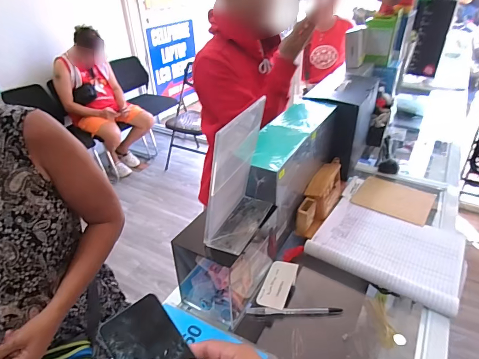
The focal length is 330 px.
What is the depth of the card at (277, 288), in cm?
56.5
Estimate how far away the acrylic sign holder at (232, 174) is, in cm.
46.3
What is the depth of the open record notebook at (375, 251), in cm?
64.0
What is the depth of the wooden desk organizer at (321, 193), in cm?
72.9
